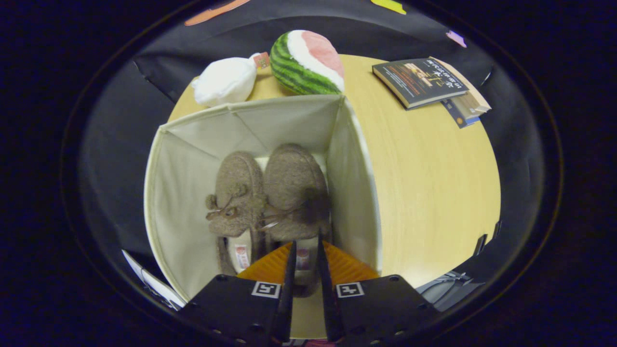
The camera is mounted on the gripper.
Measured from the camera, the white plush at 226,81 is 20.8 cm away.
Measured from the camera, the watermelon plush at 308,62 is 19.2 cm away.
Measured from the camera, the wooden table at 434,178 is 26.1 cm away.
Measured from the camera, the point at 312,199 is 17.4 cm away.
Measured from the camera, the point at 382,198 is 25.2 cm away.
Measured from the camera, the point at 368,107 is 30.0 cm away.
